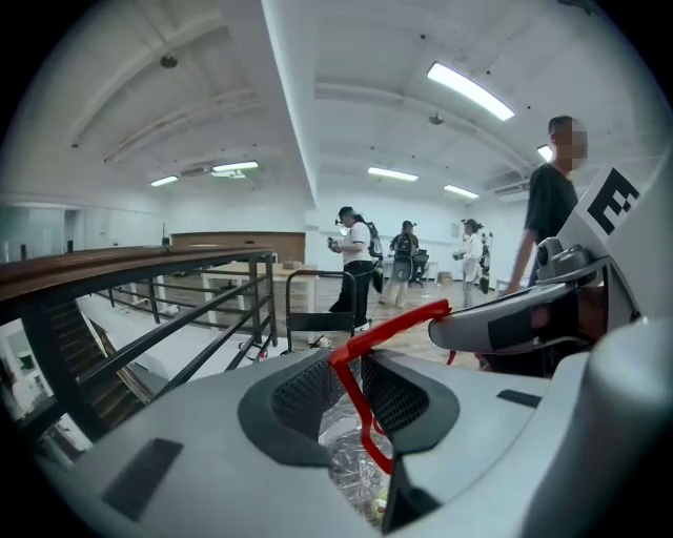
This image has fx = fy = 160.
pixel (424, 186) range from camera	457.2 cm.
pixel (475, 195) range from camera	355.2 cm.
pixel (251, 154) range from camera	319.3 cm.
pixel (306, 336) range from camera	168.2 cm.
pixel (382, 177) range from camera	432.6 cm.
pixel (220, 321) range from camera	179.5 cm.
